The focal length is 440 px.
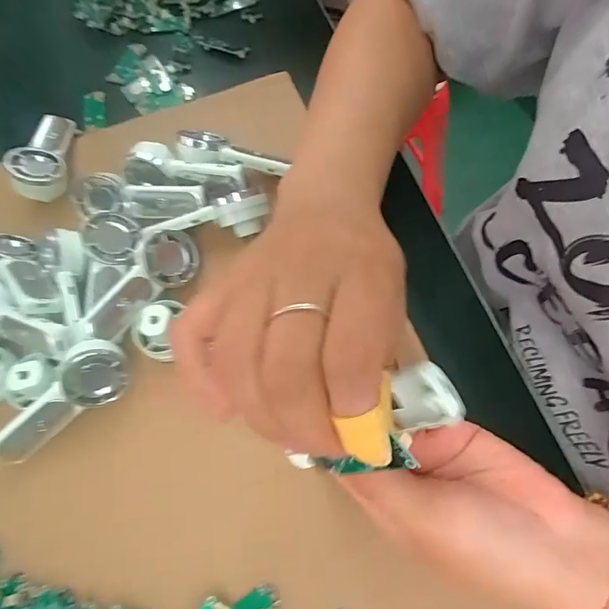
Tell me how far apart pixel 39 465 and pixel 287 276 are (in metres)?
0.23

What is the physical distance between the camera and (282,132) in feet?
1.37

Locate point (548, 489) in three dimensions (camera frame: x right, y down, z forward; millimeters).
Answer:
(107, 81, 188)

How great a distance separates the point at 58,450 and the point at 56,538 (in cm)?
5.1

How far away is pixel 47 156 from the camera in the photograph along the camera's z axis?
1.198 feet

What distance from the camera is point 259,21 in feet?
1.48

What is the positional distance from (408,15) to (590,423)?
0.886 ft

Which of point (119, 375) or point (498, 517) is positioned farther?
point (119, 375)

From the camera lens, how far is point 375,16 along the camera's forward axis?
289mm

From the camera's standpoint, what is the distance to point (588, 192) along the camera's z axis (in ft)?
0.62

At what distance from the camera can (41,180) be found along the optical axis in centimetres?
35.5

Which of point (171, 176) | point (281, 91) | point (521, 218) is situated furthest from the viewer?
point (281, 91)

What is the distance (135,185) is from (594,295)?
0.996ft

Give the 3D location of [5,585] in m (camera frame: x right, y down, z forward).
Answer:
(-0.171, 0.161, 0.251)

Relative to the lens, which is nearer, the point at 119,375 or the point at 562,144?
the point at 562,144

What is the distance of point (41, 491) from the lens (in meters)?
0.27

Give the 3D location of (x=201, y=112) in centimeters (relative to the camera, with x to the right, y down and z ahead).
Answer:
(-9.3, -17.3, 41.1)

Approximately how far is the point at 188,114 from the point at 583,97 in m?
0.33

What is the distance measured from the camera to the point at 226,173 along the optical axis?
338 mm

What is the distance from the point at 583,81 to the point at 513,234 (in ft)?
0.26

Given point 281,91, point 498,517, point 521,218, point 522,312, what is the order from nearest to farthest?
1. point 498,517
2. point 521,218
3. point 522,312
4. point 281,91

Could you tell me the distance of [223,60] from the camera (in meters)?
0.43
